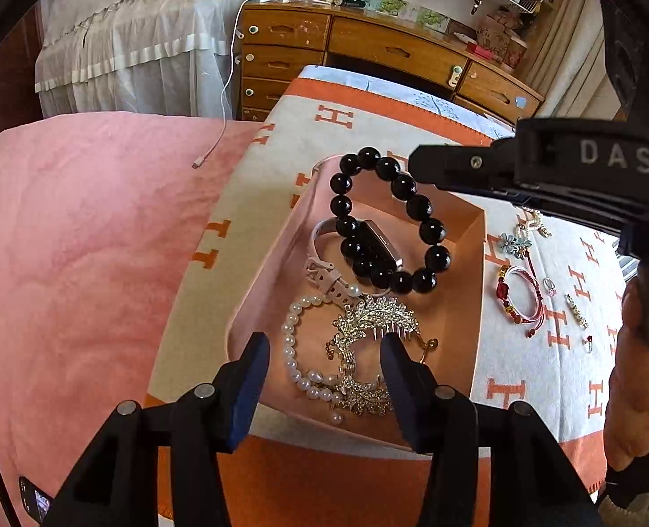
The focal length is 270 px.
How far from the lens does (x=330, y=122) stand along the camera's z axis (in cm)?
29.9

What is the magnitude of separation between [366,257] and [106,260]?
1.185 ft

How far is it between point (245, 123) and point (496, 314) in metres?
0.531

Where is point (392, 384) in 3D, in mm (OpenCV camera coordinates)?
(25, 44, 91)

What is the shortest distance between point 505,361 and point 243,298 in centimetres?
20.2

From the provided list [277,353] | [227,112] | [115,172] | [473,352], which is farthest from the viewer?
[227,112]

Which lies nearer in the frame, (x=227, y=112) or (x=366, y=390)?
(x=366, y=390)

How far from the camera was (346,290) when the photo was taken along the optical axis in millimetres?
161

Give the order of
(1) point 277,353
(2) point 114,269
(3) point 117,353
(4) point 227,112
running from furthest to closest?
(4) point 227,112, (2) point 114,269, (3) point 117,353, (1) point 277,353

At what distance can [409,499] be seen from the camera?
0.394ft

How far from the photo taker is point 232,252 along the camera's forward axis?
0.192m

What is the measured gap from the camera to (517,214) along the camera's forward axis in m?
0.276

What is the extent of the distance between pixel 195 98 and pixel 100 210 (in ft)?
2.734

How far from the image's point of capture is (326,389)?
14.9 centimetres

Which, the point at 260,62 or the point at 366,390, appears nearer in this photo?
the point at 366,390

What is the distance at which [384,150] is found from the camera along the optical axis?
28.4 centimetres

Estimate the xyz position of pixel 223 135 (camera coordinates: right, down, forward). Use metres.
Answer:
(-0.193, -0.247, 0.459)

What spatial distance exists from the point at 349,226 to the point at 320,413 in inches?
4.72

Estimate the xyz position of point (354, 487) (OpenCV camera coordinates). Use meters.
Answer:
(0.019, 0.134, 0.123)

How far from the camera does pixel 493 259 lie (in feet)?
0.750

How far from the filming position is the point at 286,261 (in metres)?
0.183

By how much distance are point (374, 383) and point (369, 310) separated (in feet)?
0.151

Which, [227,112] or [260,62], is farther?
[227,112]
